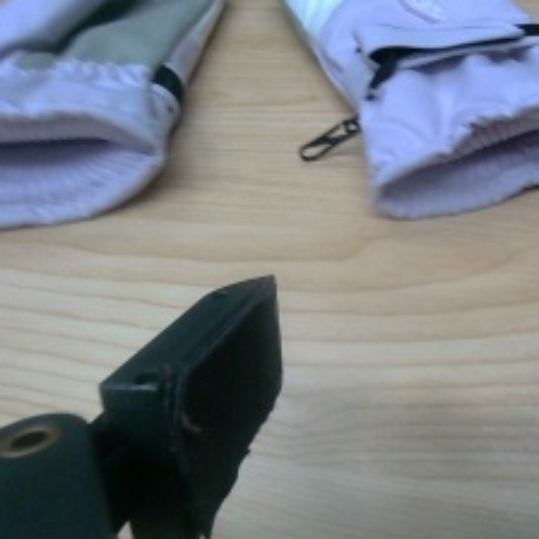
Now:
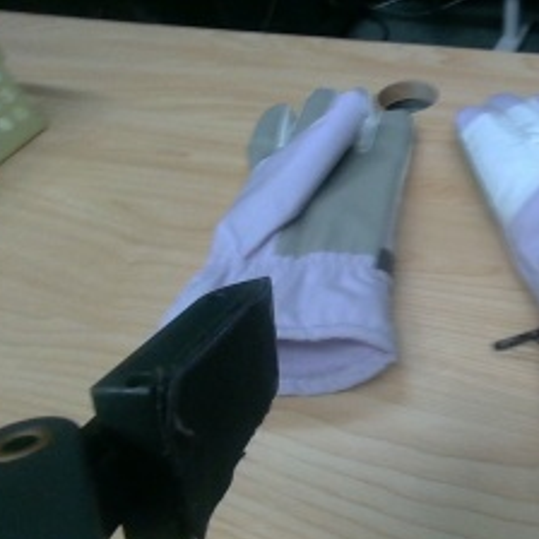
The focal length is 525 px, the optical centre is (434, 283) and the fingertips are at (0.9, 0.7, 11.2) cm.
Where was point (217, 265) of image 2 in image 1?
out of view
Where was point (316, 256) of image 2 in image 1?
[67, 65]
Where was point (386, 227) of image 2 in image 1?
[171, 49]
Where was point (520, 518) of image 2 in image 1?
[321, 308]
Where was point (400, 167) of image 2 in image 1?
[202, 12]
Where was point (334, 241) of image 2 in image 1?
[94, 53]
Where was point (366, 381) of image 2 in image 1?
[132, 197]
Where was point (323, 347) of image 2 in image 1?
[70, 157]
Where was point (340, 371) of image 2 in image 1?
[95, 188]
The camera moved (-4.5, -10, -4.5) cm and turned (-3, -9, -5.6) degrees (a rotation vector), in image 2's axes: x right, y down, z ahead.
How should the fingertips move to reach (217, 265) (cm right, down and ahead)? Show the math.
Match in image 1: out of view, so can't triangulate
Estimated depth ≈ 27.4 cm
Right of the camera = (x − centre x) × depth / focal length = (217 − 434) × 27.4 / 525 = -11.3 cm
Down from the camera = (y − centre y) × depth / focal length = (265 − 283) × 27.4 / 525 = -0.9 cm
Offset = (right, down, depth) − fingertips = (-11.3, -0.9, 27.4) − (0.9, 0.7, 11.2) = (-12.2, -1.6, 16.2) cm
If I closed now, would that point be between the fingertips? no
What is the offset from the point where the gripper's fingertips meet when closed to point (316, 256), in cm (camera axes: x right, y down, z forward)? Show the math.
Match in image 1: (67, 65)
Lens distortion: small
Without the rotation = (67, 65) rotated by (3, 9, 5.6) degrees = (193, 24)
Parallax in y = 24 − 256 = -232 px
Pixels from centre = 24 − 283 = -259 px
Depth = (focal length × move down − pixels from centre × move ahead) / parallax = (525 × (-10) − (-259) × (-4.5)) / (-232) = (-5250 − 1165.5) / (-232) = -6415.5 / (-232) = 27.7 cm
Right of the camera = (x − centre x) × depth / focal length = (316 − 434) × 27.7 / 525 = -6.2 cm
Down from the camera = (y − centre y) × depth / focal length = (256 − 283) × 27.7 / 525 = -1.4 cm
Offset = (right, down, depth) − fingertips = (-6.2, -1.4, 27.7) − (0.9, 0.7, 11.2) = (-7.1, -2.1, 16.5) cm
If I closed now, would that point be between the fingertips? no
